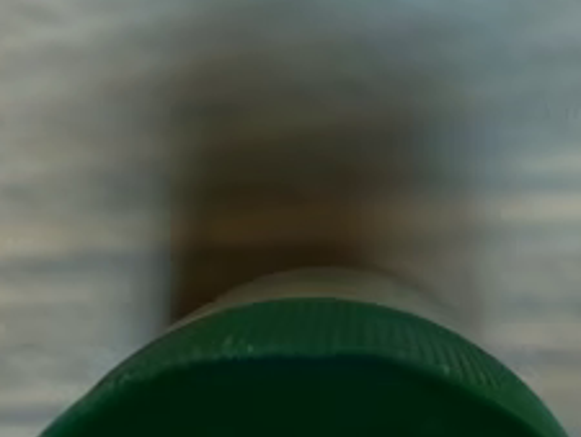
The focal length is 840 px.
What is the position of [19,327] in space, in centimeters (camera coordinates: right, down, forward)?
(-5.2, 2.1, 16.5)

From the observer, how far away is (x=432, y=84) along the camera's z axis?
0.499 ft

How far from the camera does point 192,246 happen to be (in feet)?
0.524

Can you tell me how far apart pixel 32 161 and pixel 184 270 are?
35mm

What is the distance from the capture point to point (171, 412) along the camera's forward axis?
0.221 feet

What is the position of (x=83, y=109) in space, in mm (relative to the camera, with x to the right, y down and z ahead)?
(-38, -20, 157)

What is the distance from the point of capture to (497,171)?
154mm

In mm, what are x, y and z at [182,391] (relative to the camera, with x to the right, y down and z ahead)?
(-9, 14, 67)

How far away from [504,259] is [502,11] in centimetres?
4.6

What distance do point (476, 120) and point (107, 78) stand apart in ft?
0.224

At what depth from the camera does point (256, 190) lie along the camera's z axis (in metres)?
0.157

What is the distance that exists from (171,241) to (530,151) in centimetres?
6.9

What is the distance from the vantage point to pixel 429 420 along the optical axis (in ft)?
0.214

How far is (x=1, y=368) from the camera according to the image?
0.546 feet

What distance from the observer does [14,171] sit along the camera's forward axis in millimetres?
159

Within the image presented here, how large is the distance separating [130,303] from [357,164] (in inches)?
2.02

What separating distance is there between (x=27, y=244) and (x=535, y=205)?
0.097 m

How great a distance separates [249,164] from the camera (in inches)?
6.16
